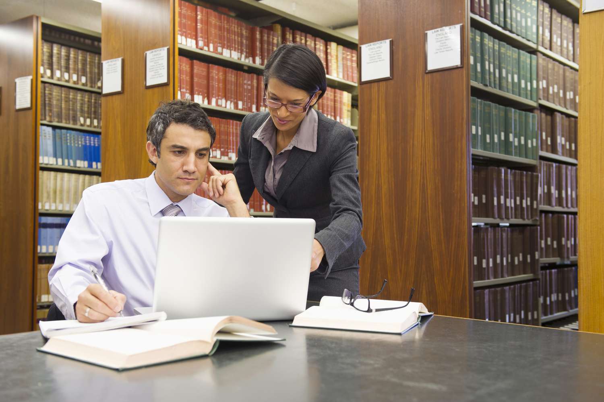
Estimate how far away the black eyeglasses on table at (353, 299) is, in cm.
128.1
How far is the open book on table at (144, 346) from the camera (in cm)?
92.8
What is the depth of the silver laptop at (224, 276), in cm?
113.4
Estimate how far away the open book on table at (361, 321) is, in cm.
118.1
